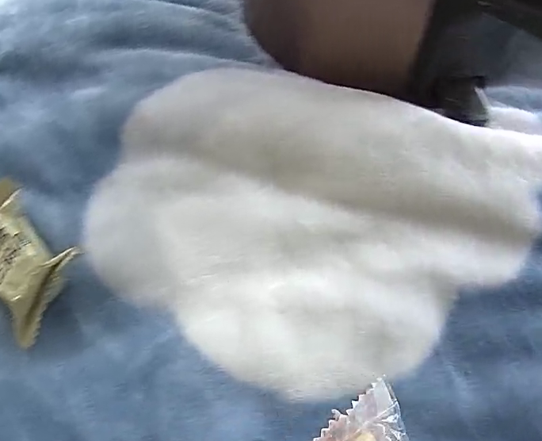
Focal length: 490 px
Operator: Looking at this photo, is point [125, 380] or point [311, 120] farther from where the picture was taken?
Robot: Comparing how far point [125, 380] and point [311, 120] are from the camera, the farther is point [311, 120].
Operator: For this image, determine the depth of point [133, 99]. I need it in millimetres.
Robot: The range from the camera to point [133, 99] is 198 mm.
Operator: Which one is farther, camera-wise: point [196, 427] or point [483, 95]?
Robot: For point [196, 427] versus point [483, 95], the deeper object is point [483, 95].
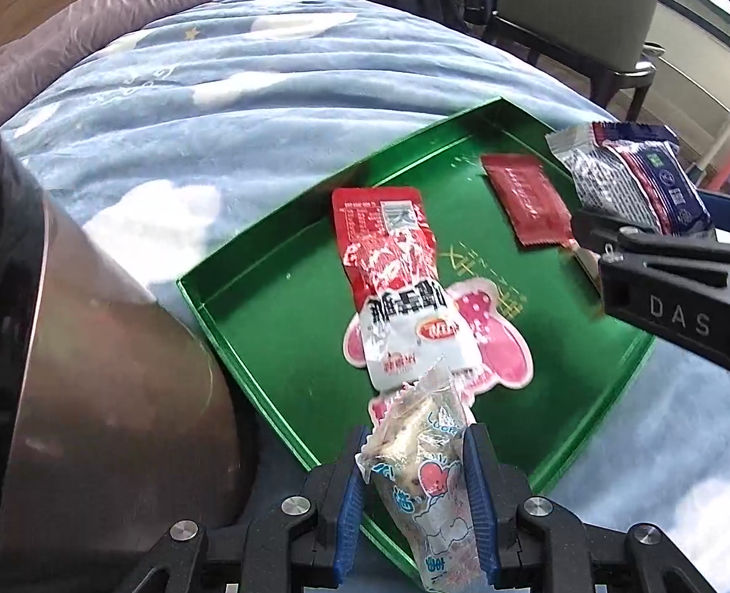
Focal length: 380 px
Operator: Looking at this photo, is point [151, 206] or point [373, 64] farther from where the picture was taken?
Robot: Comparing how far point [151, 206] and point [373, 64] are from the camera, the farther is point [373, 64].
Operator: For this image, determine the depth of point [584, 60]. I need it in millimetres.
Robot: The range from the camera to point [584, 60] is 660 mm.
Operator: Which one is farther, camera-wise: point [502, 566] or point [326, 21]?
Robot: For point [502, 566] versus point [326, 21], the deeper object is point [326, 21].
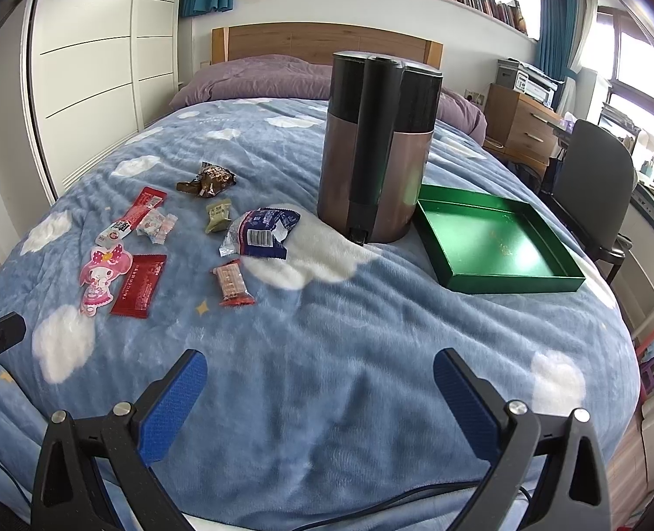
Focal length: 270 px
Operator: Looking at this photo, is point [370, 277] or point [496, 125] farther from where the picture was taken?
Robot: Comparing how far point [370, 277] and point [496, 125] are from the camera, the farther is point [496, 125].
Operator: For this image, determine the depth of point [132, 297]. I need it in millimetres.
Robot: The range from the camera to point [132, 297] is 244 mm.
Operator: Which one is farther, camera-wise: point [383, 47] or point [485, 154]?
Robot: For point [383, 47] versus point [485, 154], the deeper object is point [383, 47].
